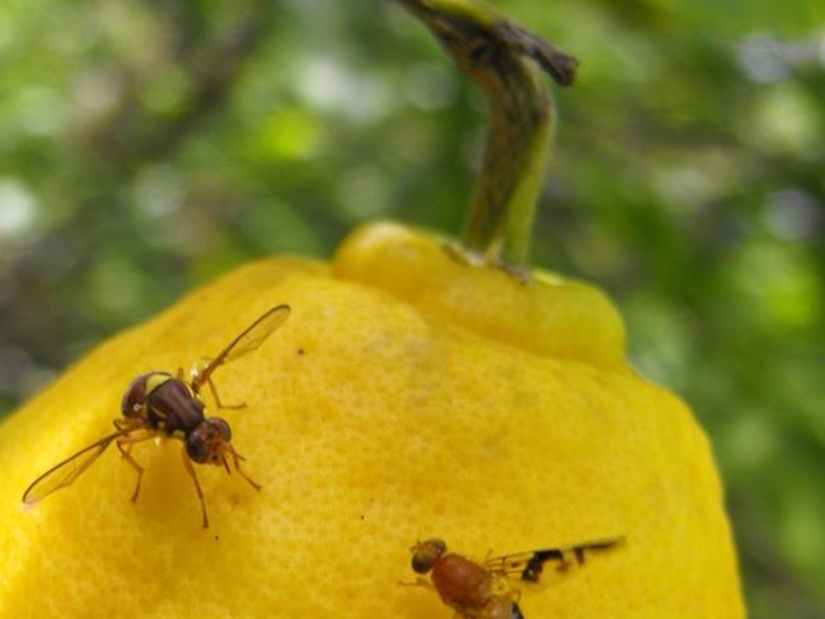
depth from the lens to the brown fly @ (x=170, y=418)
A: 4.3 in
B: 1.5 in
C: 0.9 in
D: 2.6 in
D
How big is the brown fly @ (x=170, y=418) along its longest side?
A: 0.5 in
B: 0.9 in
A
